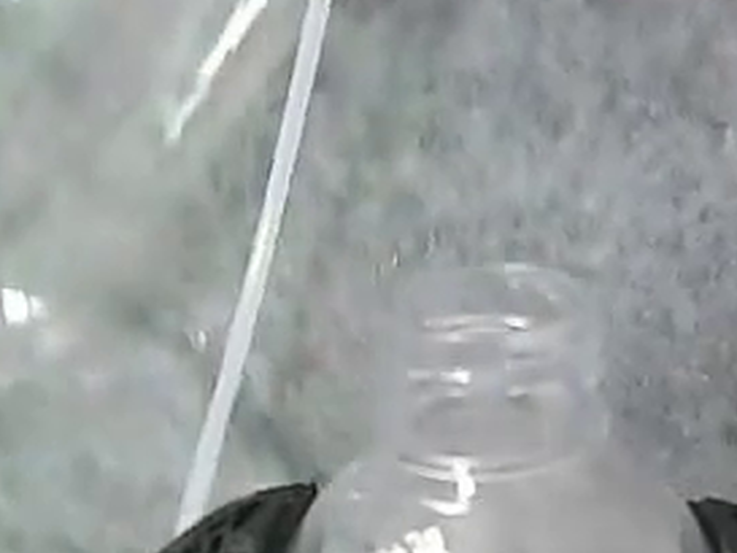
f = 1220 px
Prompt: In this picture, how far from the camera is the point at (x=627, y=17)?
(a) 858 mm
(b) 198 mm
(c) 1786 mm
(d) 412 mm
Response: (b)

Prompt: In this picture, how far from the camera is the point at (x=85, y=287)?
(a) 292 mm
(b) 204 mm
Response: (b)

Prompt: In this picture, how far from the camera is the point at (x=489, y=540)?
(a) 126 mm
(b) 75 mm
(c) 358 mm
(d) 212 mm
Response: (a)

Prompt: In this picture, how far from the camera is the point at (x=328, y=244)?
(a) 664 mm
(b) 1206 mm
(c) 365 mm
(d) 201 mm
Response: (d)

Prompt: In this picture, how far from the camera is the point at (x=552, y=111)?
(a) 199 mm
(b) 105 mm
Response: (a)

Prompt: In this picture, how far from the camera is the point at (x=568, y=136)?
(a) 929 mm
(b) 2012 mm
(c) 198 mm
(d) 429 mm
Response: (c)

